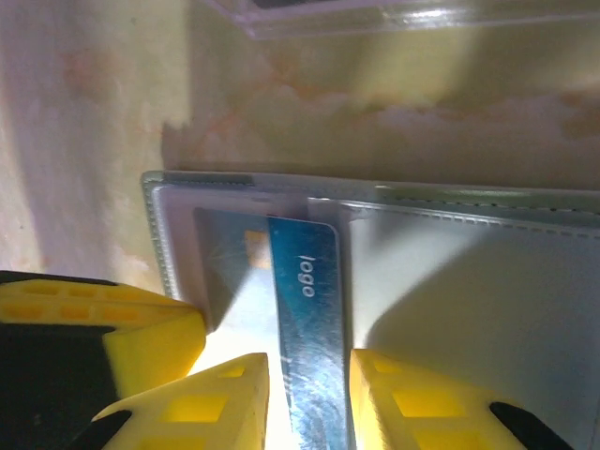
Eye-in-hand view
Question: Is it the spot at x=298, y=425 or the spot at x=37, y=46 that's closer to the camera?
Answer: Going with the spot at x=298, y=425.

Question: How far does the blue card at x=314, y=309 sit from the spot at x=152, y=351? Measure in cm.
Answer: My estimate is 5.0cm.

Question: please estimate depth for the blue card at x=314, y=309
Measure in cm.
Answer: Roughly 10.0cm from the viewpoint.

Question: Check which of the spot at x=538, y=334 and the spot at x=152, y=351 is farther from the camera.
Answer: My answer is the spot at x=152, y=351.

Question: How far apart, point to point, are the spot at x=378, y=95 and the spot at x=49, y=360? Measure in cm.
Answer: Just about 10.1cm.

Question: please estimate depth for the spot at x=378, y=95
Measure in cm.
Answer: It's roughly 8.0cm from the lens.

